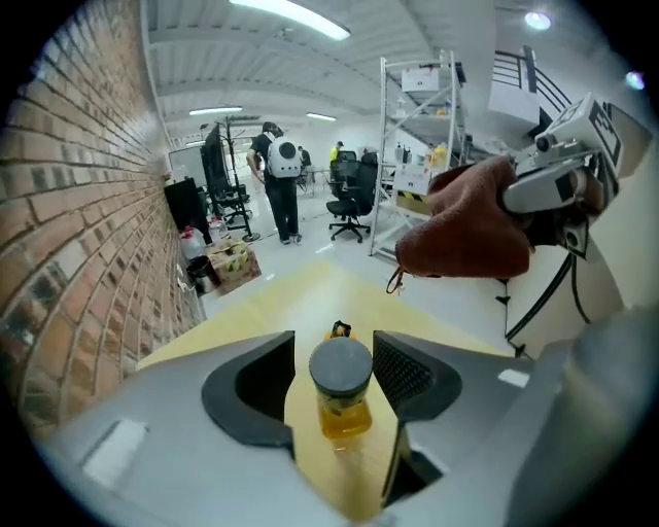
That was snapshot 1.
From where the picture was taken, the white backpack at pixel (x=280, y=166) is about 5.0 ft away.
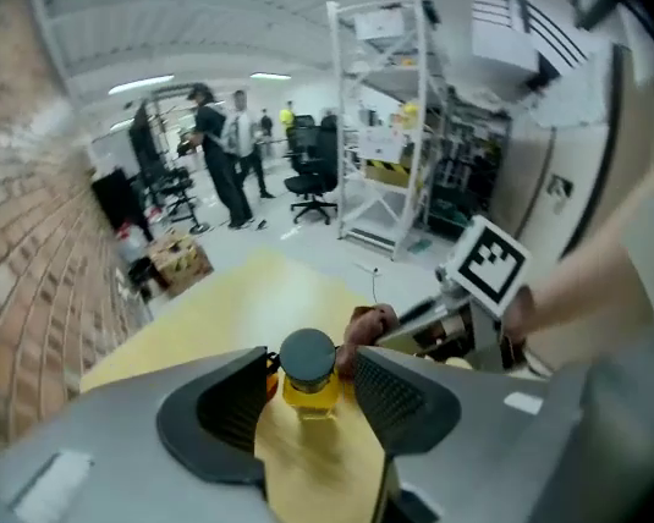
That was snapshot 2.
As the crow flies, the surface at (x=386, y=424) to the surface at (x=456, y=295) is 0.5 ft.
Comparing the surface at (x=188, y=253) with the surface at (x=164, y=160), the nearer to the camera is the surface at (x=188, y=253).
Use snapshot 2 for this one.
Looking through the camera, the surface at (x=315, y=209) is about 7.1 ft away.
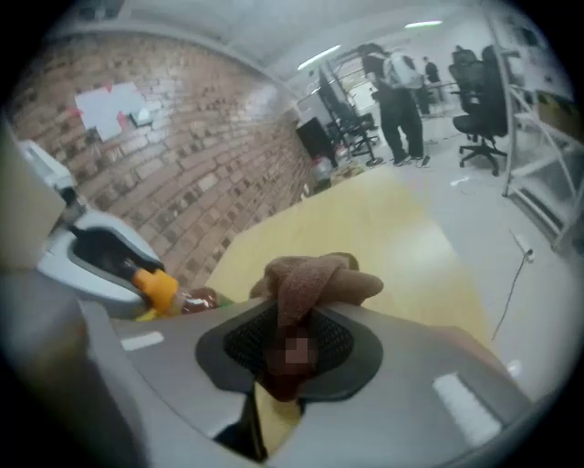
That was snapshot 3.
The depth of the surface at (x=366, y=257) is 0.6 ft.
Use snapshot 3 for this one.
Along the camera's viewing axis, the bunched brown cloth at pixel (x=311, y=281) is 0.3 ft out.
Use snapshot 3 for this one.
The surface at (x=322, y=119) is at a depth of 8.9 ft.
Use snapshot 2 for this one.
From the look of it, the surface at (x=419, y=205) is 5.8 ft from the camera.
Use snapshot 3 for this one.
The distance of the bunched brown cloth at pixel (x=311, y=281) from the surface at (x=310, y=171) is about 6.8 ft.
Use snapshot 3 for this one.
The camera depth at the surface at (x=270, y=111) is 4.7 ft.
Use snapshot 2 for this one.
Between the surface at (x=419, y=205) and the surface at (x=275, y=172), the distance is 10.6 ft.
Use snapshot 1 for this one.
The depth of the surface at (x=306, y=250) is 6.3 ft.
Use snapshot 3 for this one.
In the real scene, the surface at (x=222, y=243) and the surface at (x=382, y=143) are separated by 10.7 ft, point to point.
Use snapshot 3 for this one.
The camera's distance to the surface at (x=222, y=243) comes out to 1.8 ft.
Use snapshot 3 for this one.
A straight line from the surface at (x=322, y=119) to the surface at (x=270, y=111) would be 6.4 ft long.
